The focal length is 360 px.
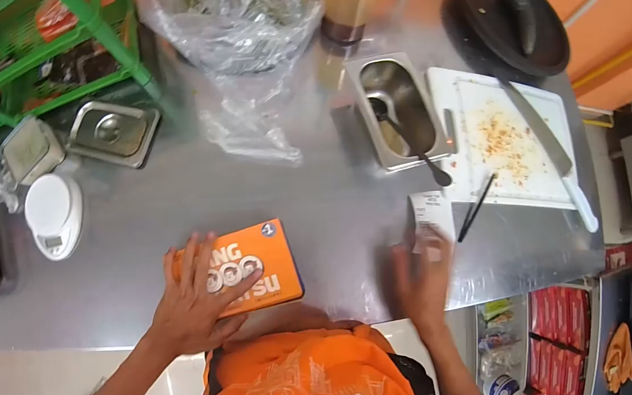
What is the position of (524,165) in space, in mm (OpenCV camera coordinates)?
(401, -75, 593)

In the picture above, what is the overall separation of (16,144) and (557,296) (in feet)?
4.36

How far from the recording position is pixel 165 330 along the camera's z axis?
413 millimetres

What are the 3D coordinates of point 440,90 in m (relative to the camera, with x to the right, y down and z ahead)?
(0.232, -0.199, 0.602)

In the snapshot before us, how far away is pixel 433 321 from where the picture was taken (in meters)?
0.45

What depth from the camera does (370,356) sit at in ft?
1.31

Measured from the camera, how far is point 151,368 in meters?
0.38

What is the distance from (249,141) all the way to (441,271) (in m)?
0.34

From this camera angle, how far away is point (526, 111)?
61.2cm

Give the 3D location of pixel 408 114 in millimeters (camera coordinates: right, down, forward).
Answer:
(155, -140, 566)

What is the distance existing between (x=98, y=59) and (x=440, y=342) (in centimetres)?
73.5

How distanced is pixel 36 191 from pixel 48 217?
0.173 ft

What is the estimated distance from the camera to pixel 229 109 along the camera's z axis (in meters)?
0.51

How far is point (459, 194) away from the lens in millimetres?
565

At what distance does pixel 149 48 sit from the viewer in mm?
617

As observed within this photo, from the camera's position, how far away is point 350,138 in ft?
2.13
